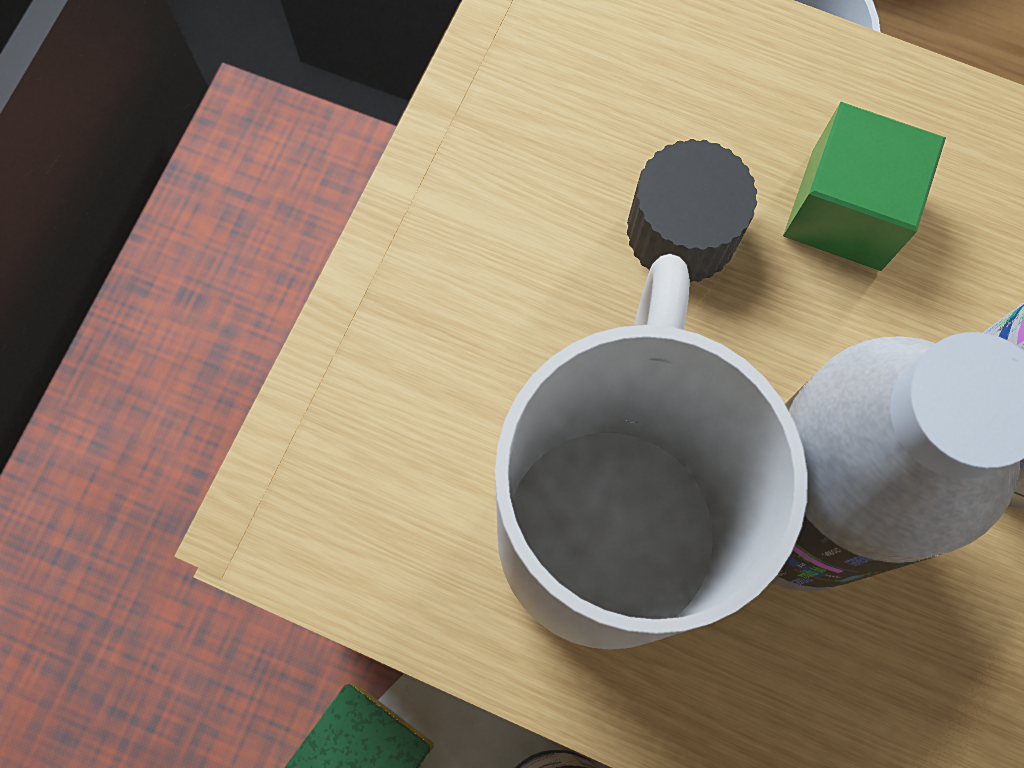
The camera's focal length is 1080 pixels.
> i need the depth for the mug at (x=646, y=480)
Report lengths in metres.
approximately 0.366 m
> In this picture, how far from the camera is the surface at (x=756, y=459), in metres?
approximately 0.293 m
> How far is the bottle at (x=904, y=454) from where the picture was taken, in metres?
approximately 0.245 m
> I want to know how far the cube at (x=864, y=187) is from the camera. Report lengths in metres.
approximately 0.360 m
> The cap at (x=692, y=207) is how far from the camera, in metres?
approximately 0.364 m
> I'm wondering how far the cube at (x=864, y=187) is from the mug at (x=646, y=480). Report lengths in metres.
approximately 0.122 m
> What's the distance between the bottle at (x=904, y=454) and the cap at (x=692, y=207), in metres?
approximately 0.144 m
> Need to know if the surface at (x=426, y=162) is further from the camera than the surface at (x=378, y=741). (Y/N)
N
